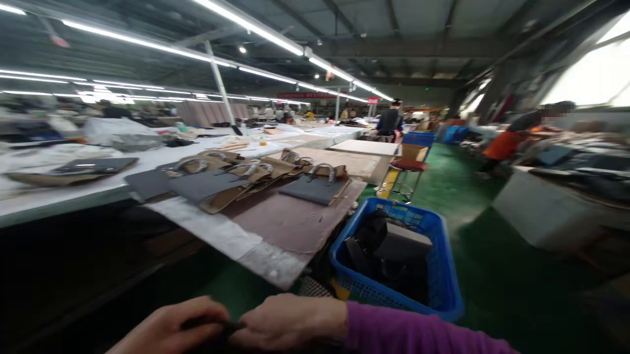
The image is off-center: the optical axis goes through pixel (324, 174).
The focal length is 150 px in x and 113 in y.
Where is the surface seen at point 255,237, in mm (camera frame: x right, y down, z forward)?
(-188, 229, 422)

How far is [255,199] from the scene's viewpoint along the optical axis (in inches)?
23.85

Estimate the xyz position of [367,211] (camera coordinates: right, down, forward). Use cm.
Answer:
(34.1, 38.1, 121.1)

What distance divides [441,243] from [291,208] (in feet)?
2.89

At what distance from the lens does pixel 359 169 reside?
0.93 meters

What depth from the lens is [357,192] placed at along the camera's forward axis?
26.83 inches

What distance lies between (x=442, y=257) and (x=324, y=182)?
2.549 feet

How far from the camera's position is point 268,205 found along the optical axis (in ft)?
1.86

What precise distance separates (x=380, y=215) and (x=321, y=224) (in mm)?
874

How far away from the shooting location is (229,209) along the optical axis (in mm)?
536

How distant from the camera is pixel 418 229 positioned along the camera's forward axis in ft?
3.77

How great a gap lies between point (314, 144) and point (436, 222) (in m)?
1.50

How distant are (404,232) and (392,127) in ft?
8.62

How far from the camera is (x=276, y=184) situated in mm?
724

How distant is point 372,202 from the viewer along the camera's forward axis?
46.50 inches

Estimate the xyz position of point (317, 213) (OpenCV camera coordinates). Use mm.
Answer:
(-24, 174, 527)

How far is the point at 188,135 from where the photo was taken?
5.687 feet
